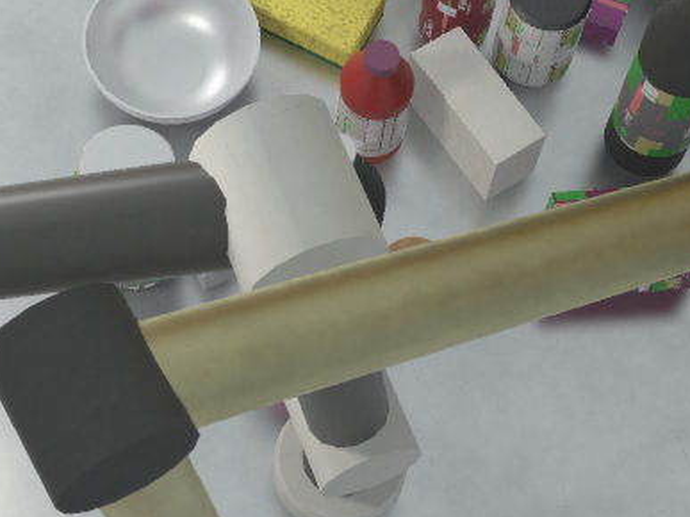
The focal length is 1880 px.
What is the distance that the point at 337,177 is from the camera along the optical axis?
3.330ft

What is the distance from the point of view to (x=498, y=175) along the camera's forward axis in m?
1.66

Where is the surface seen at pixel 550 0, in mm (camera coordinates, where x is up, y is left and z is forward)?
(226, -180, 1660)

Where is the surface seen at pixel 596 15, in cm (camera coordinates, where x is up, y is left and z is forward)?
(22.6, -23.3, 175.3)

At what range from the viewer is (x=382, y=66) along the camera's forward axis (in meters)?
1.58

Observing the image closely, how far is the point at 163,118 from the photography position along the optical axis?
64.99 inches

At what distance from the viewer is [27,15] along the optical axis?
68.71 inches

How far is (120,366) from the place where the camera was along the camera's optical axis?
0.74 metres

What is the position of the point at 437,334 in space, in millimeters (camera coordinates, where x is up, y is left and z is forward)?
(-34, -42, 853)

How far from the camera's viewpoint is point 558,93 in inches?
68.88

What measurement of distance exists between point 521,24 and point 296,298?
896 millimetres

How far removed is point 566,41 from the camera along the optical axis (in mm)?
1679

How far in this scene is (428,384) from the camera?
1627 mm
